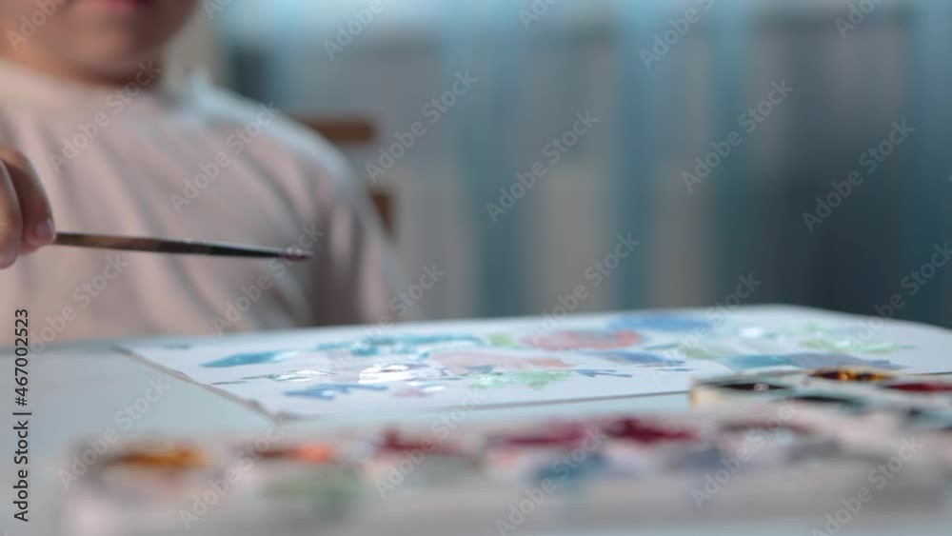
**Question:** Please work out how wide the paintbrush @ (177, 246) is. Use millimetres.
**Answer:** Something like 6 millimetres.

